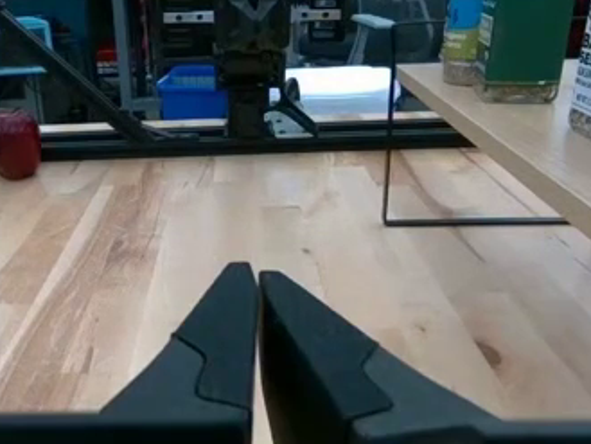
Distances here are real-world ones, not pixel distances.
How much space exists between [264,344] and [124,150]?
69.2 centimetres

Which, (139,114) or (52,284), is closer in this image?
(52,284)

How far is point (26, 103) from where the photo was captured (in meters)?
2.567

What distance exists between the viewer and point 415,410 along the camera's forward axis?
0.204 ft

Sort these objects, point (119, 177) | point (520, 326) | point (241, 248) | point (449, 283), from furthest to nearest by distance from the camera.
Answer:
point (119, 177), point (241, 248), point (449, 283), point (520, 326)

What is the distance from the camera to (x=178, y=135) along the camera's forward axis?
2.512ft

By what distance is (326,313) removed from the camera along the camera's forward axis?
0.086m

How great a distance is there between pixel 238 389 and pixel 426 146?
0.745m

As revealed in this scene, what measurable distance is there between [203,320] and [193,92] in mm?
2128

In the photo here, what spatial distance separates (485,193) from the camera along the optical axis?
0.645m

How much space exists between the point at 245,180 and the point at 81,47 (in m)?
2.039

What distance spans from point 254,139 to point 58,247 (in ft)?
1.061

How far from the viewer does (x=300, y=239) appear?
53.6 cm

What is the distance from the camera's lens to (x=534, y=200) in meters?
0.627

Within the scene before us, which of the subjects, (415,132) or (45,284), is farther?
(415,132)

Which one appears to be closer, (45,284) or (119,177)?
(45,284)

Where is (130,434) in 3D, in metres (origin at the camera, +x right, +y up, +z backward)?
(-0.010, -0.013, -0.035)

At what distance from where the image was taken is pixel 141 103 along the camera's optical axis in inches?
103.78

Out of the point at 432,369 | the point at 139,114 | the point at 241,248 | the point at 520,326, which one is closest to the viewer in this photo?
the point at 432,369

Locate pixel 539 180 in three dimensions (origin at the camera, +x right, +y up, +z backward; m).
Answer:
(0.104, 0.019, -0.272)

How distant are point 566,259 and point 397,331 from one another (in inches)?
7.26

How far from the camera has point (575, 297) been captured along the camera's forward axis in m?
0.462

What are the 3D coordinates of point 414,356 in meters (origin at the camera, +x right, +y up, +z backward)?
(0.073, -0.085, -0.389)
